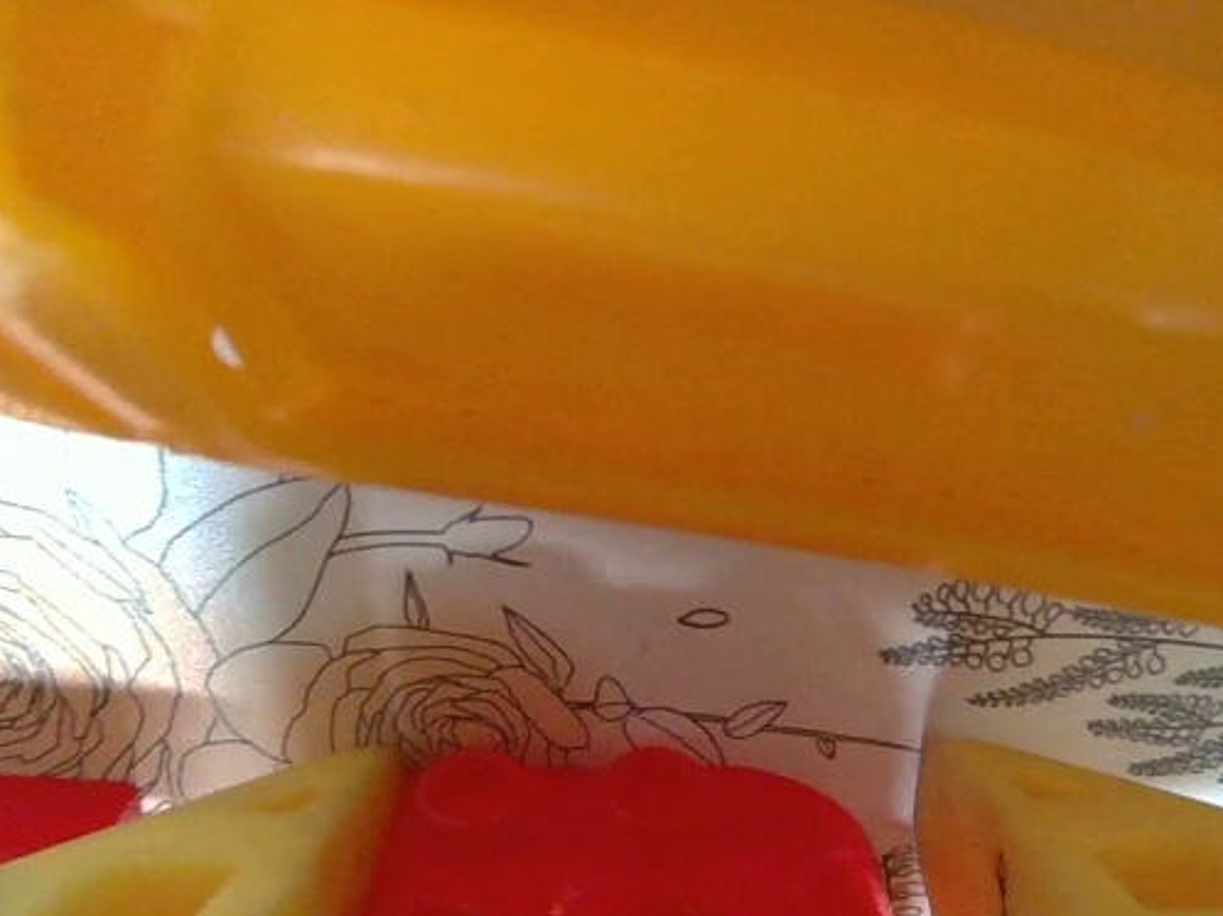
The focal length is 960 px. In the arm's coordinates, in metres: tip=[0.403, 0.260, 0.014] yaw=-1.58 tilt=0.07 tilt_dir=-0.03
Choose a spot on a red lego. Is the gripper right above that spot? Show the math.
Red lego: at (597, 912)
Going straight down, the gripper lands at: (665, 787)
Gap right in the image ≈ -0.005 m
Gap up in the image ≈ 0.002 m
Image right, in the arm's axes = (cos(yaw), sin(yaw)) = (cos(-1.58), sin(-1.58)) = (-0.009, -1.000)
Image up, in the arm's axes = (-sin(yaw), cos(yaw)) = (1.000, -0.009)
Move = gap right * image right + gap up * image up = -0.005 * (-0.009, -1.000) + 0.002 * (1.000, -0.009) = (0.002, 0.005) m
Goal = tip + move = (0.403, 0.260) + (0.002, 0.005) = (0.405, 0.265) m
Distance to move = sqrt(0.002^2 + 0.005^2) = 0.005 m
Lined up (within 0.02 m)? 0.005 < 0.02, so yes
